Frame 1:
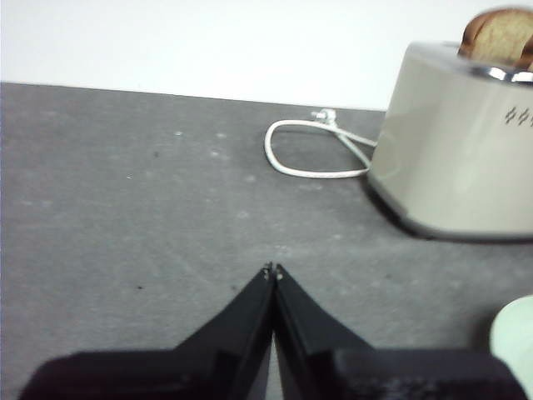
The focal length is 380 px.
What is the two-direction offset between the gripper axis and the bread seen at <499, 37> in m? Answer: 0.241 to the right; 0.093 up
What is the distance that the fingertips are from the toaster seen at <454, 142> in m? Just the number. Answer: 0.289
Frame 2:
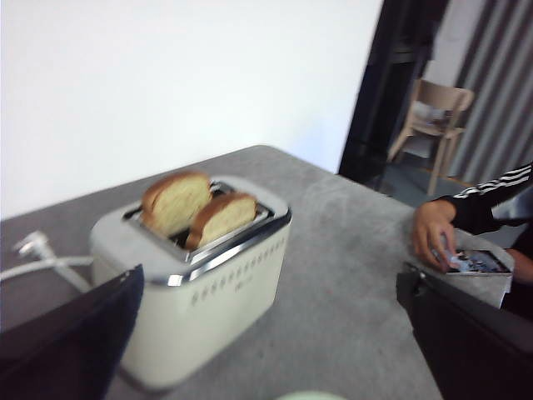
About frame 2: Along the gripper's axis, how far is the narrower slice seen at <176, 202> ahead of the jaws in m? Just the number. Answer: 0.331
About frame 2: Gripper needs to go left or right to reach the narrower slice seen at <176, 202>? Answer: left
